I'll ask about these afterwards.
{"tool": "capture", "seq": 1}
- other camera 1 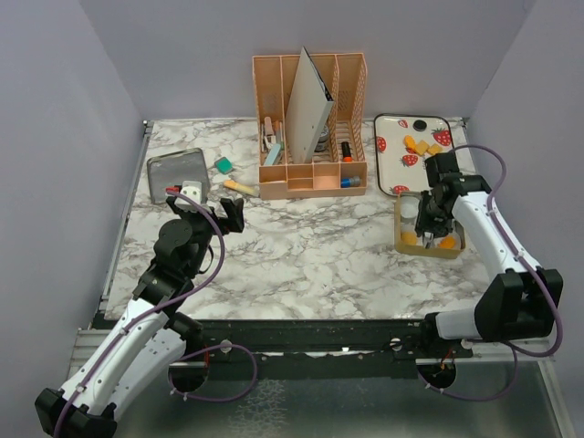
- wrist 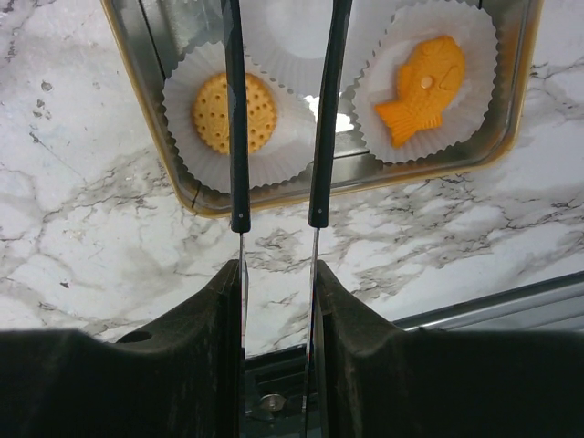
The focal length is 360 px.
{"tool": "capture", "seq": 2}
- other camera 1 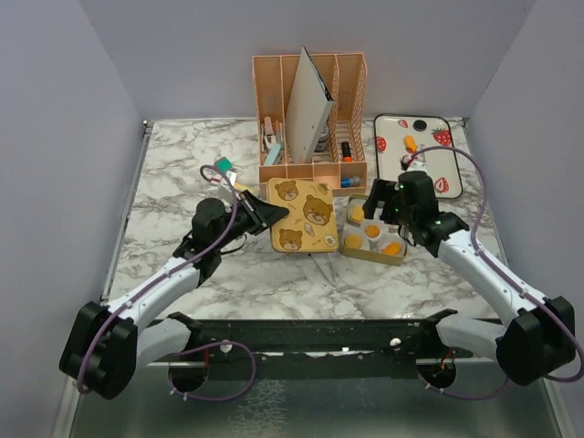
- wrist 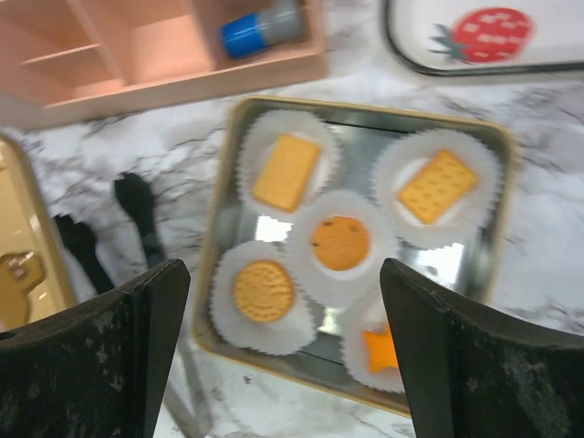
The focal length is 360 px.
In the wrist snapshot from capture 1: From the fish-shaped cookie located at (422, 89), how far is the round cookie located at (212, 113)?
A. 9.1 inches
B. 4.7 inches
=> B
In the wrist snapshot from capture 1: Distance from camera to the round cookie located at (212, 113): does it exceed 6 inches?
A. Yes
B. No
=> A
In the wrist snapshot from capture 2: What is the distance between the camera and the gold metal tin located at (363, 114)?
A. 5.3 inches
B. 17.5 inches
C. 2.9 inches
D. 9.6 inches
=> D
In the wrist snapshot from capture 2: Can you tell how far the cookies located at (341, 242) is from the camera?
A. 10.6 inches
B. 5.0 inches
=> A
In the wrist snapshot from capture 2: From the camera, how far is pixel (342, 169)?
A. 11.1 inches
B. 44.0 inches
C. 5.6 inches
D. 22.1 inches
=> A
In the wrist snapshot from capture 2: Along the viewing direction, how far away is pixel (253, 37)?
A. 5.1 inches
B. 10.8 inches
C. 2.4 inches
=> B
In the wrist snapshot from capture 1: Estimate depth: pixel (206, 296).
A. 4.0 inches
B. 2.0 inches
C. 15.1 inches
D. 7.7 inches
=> A
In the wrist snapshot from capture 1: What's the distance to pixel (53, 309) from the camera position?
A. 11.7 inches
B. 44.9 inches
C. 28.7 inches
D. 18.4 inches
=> A
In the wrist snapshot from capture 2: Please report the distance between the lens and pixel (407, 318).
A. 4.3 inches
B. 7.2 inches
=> A
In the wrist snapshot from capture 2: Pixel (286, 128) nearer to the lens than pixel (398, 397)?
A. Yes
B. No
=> B
